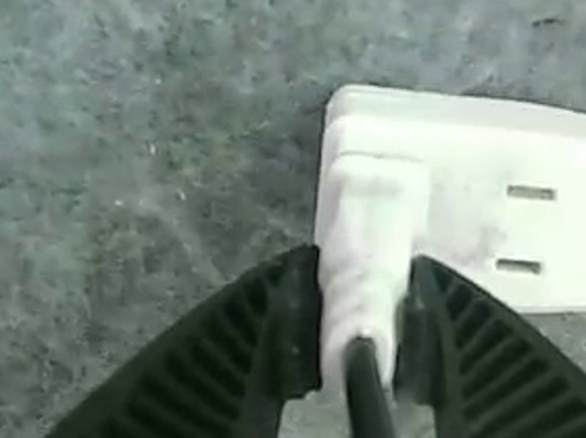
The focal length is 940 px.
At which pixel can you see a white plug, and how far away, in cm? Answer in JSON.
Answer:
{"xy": [361, 220], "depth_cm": 13.1}

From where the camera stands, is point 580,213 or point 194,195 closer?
point 580,213

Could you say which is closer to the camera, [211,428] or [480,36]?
[211,428]

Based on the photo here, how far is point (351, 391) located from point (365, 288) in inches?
0.58

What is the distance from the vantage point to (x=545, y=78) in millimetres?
146

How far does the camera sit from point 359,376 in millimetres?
118

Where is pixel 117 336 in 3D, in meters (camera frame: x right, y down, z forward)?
(-0.030, 0.020, 0.172)

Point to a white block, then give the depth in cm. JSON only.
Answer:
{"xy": [511, 199], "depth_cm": 13.2}

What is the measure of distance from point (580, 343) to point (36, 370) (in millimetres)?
97

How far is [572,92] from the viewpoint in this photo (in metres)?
0.147

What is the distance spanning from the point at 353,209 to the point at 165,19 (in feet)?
0.139

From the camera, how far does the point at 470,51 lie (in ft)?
0.475

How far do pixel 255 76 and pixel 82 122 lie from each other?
0.028 m

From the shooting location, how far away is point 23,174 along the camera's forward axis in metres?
0.158

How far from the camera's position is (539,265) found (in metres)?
0.136

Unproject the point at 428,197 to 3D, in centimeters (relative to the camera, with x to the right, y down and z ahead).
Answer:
(1.9, -0.3, 13.3)

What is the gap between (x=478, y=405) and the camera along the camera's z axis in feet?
0.338

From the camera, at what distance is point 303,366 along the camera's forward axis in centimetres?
12.5

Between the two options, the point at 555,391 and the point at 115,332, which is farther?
the point at 115,332
